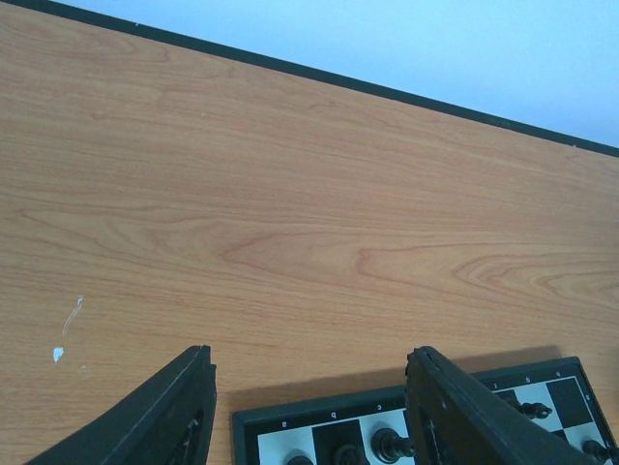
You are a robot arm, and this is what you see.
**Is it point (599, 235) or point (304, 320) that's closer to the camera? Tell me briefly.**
It's point (304, 320).

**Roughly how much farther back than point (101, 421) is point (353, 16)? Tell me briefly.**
31.8 cm more distance.

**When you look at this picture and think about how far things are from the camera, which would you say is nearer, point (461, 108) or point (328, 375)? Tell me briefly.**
Looks like point (328, 375).

